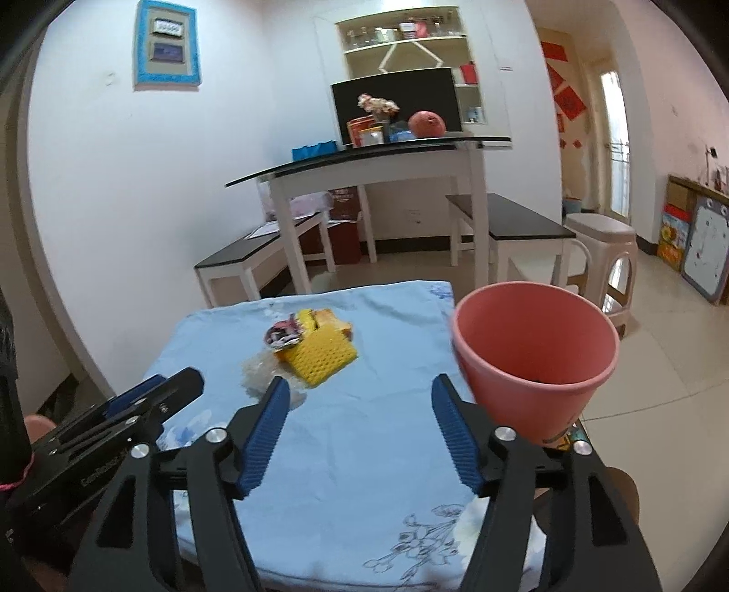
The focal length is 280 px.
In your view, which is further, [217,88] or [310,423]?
[217,88]

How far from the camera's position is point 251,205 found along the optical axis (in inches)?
59.45

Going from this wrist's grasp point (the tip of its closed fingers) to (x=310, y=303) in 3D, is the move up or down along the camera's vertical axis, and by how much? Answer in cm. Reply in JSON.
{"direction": "up", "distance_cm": 4.6}

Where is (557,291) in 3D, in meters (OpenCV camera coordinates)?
(0.286, -0.027, 0.341)

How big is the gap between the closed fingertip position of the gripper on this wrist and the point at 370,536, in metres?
0.139

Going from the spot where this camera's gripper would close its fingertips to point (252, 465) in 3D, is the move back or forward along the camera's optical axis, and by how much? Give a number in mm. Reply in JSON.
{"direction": "back", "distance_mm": 60}

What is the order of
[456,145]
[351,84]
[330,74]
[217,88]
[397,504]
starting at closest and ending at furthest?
[397,504]
[456,145]
[217,88]
[351,84]
[330,74]

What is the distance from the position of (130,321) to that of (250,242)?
68.1 cm

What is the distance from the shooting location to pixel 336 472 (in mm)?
218

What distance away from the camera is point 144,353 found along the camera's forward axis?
84.1 cm

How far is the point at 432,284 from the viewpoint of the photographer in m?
0.464

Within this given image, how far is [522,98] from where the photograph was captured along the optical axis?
1.228m

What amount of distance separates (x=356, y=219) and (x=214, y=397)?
1692 mm

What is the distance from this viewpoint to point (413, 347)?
0.352 meters

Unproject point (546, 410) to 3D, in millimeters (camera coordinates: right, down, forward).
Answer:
(182, 101, 221)

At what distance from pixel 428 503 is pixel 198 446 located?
0.188 meters

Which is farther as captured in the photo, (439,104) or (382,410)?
(439,104)

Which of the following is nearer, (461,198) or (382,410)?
(382,410)

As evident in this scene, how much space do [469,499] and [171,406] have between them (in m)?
0.215

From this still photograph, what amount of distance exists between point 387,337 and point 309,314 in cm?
11.8

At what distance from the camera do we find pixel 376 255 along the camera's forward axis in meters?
1.952

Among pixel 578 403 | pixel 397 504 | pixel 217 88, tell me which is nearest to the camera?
pixel 397 504

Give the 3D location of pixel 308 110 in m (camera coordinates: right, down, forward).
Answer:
(-0.388, -1.415, 1.603)

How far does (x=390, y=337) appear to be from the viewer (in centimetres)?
38.1

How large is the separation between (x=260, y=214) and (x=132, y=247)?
927 millimetres

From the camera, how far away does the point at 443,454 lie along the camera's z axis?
21.4 cm

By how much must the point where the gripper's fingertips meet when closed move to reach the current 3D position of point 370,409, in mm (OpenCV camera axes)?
(7, 68, 150)
